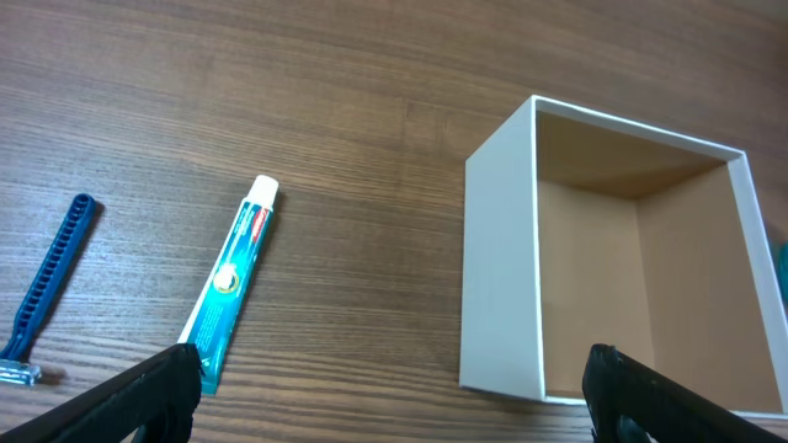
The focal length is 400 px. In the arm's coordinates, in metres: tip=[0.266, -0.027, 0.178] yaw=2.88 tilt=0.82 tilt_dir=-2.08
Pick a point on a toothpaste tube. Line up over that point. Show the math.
Toothpaste tube: pixel (206, 332)
Where the gripper would land: (319, 360)
Offset right in the image ~ -0.073 m
Offset up in the image ~ 0.016 m
Image right, in the arm's axes = (cos(yaw), sin(yaw)) = (cos(2.88), sin(2.88)) = (-0.966, 0.259)
Image up, in the arm's axes = (-sin(yaw), cos(yaw)) = (-0.259, -0.966)
Move = offset right * image right + offset up * image up = -0.073 * (-0.966, 0.259) + 0.016 * (-0.259, -0.966) = (0.066, -0.034) m
New position = tip + move = (0.266, -0.027) + (0.066, -0.034) = (0.332, -0.061) m
Distance to move = sqrt(0.066**2 + (-0.034)**2) = 0.074 m
Lined up to begin with (within 0.02 m)? 0.074 >= 0.02, so no
